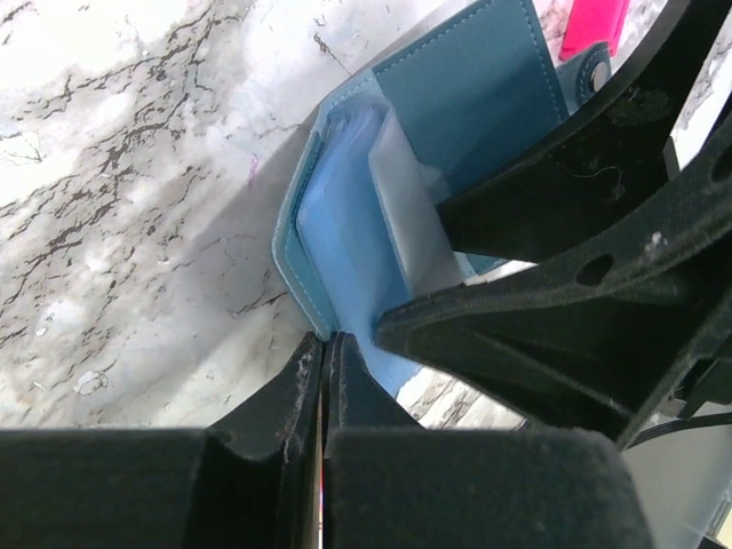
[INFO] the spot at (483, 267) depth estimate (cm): 22
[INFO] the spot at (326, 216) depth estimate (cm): 13
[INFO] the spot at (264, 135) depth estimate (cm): 16
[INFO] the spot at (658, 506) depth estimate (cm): 51
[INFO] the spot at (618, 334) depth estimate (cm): 13
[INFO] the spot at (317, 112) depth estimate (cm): 17
